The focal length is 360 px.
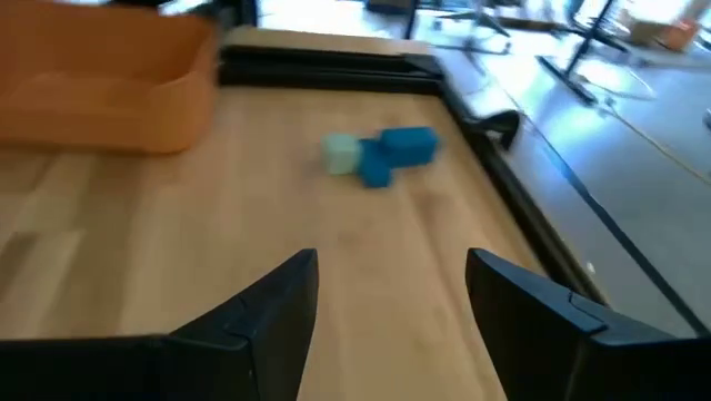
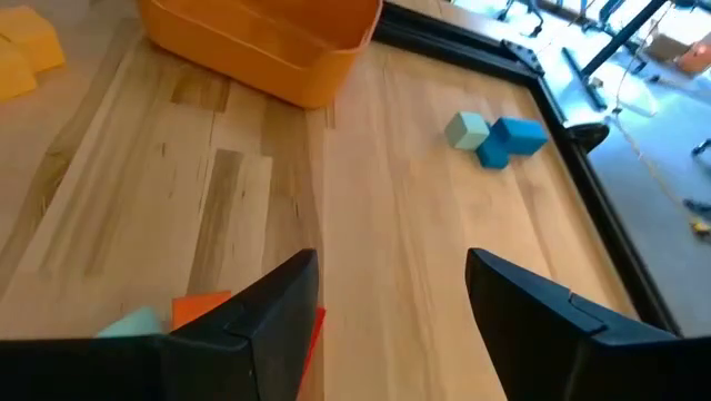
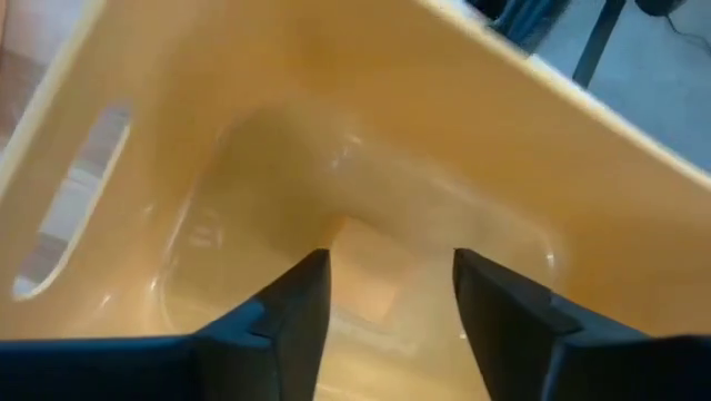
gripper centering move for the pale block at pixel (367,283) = 0.3 inches to the left / 1.3 inches down
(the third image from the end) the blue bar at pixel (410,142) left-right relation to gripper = Right
